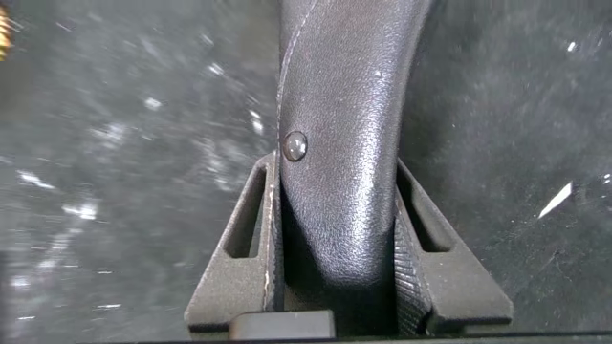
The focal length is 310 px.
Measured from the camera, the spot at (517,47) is 5.9 inches away.
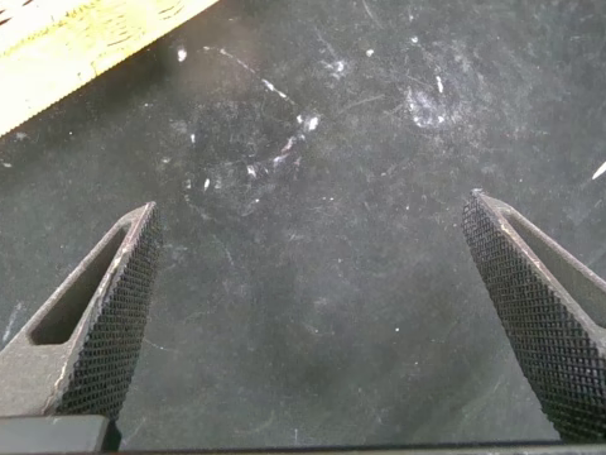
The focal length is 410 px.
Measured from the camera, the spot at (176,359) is 8.9 inches away.
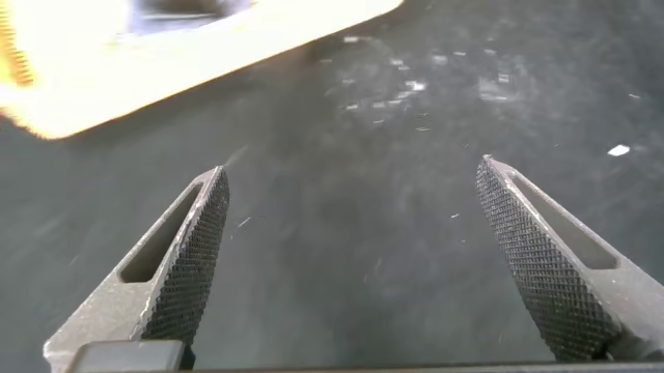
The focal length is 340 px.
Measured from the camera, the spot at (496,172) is 4.3 inches away.
